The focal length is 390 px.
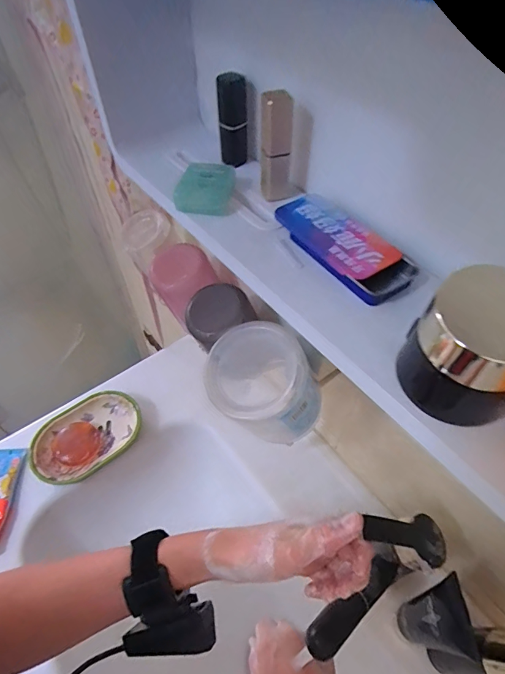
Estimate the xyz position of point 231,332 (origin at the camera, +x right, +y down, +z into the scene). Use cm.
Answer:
(-1.8, -0.4, 33.2)

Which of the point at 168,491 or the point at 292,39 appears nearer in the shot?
the point at 292,39

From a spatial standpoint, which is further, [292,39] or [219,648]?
[219,648]

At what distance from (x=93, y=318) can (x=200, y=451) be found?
792 millimetres

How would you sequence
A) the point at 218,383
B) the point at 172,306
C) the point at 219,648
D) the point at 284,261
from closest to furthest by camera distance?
the point at 284,261 → the point at 218,383 → the point at 172,306 → the point at 219,648

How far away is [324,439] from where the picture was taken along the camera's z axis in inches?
22.35

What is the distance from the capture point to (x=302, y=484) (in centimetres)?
57.0

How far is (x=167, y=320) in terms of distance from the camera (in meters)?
1.15

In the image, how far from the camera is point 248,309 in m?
0.37

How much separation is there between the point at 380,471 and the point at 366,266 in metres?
0.33

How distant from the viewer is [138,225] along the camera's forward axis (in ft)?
1.46

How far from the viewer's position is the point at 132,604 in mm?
295

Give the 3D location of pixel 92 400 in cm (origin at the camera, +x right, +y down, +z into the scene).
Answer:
(-24.1, 9.5, 59.2)

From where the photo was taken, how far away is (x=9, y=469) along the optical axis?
1.773 ft

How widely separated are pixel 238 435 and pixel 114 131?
16.36 inches

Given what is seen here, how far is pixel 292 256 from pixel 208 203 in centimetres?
8.5

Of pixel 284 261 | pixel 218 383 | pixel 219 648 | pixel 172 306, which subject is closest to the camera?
pixel 284 261

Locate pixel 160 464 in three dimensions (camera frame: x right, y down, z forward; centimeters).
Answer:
(-13.6, 19.0, 58.5)

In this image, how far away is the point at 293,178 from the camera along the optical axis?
31.6 centimetres

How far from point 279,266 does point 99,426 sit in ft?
1.40

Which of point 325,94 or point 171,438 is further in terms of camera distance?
point 171,438

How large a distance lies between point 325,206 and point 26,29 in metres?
0.61

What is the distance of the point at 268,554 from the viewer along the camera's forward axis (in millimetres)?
289
